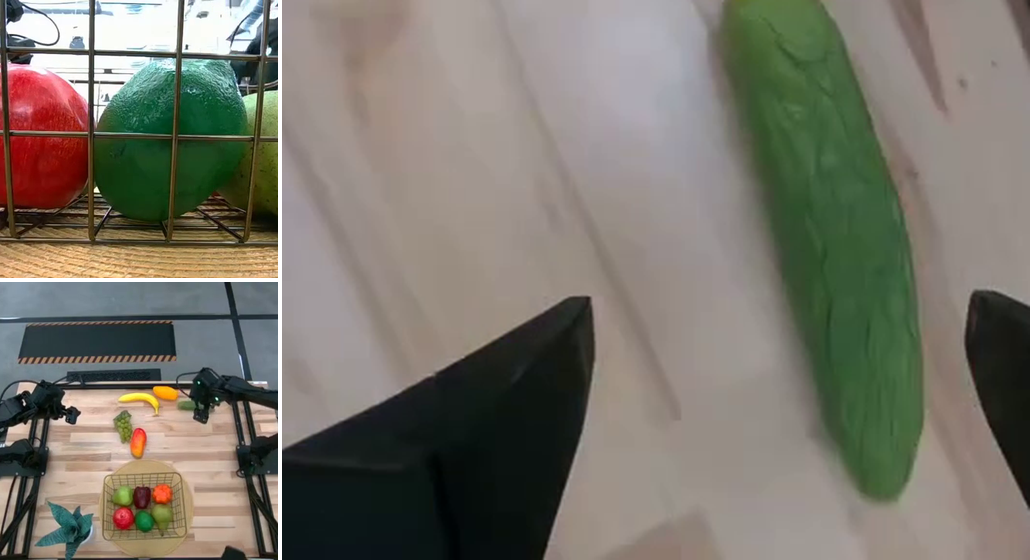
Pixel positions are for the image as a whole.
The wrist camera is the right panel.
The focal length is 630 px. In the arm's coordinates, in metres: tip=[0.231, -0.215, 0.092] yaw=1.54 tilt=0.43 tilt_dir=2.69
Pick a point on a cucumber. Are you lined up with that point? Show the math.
Cucumber: at (832, 212)
Spot straight below the gripper: (690, 279)
Gap right in the image ≈ 0.036 m
Gap up in the image ≈ 0.022 m
Image right, in the arm's axes = (cos(yaw), sin(yaw)) = (cos(1.54), sin(1.54)) = (0.031, 1.000)
Image up, in the arm's axes = (-sin(yaw), cos(yaw)) = (-1.000, 0.031)
Move = gap right × image right + gap up × image up = 0.036 × (0.031, 1.000) + 0.022 × (-1.000, 0.031) = (-0.021, 0.037) m
Target = tip + move = (0.231, -0.215) + (-0.021, 0.037) = (0.210, -0.178) m
Length of the move = √((-0.021)² + 0.037²) = 0.043 m
Lined up (within 0.02 m)? 0.043 ≥ 0.02, so no
